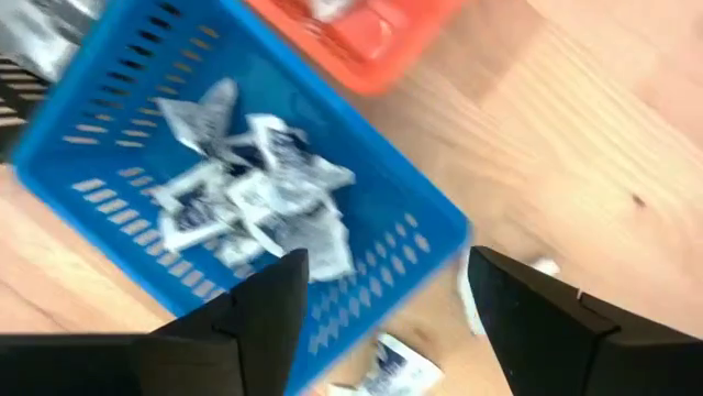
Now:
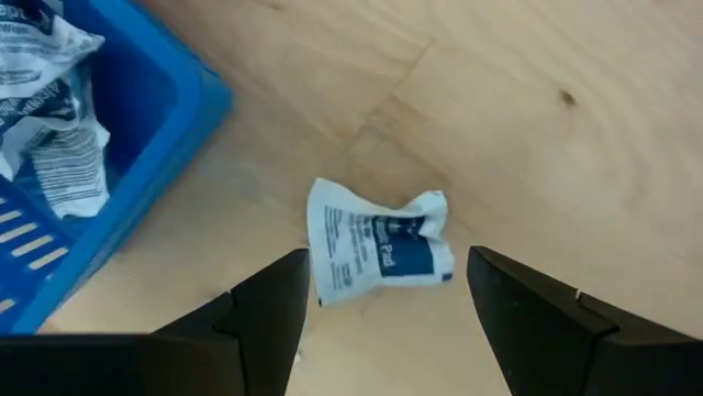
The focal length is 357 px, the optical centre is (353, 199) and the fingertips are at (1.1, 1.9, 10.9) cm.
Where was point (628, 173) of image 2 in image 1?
[682, 249]
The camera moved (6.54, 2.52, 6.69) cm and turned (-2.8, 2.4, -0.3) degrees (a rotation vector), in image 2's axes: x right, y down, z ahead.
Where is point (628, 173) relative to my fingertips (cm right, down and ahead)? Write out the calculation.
In image 1: (682, 249)
Lens distortion: small
With the camera's turn undone = (682, 249) rotated by (2.8, -2.4, 0.3) degrees = (653, 231)
Disparity in y = 231 - 173 = 58 px
Pixels from centre = 231 - 199 = 32 px
Depth = (focal length * move down - pixels from centre * move ahead) / disparity = (357 * 2.52 - 32 * 6.69) / 58 = (899.64 - 214.08) / 58 = 685.56 / 58 = 11.8 cm
Right of the camera = (x - centre x) * depth / focal length = (628 - 353) * 11.8 / 357 = 9.1 cm
Down from the camera = (y - centre y) * depth / focal length = (173 - 199) * 11.8 / 357 = -0.9 cm
Offset = (right, down, depth) - fingertips = (9.1, -0.9, 11.8) - (1.1, 1.9, 10.9) = (8.0, -2.8, 0.9) cm
Would closing now pinch that exact spot? no
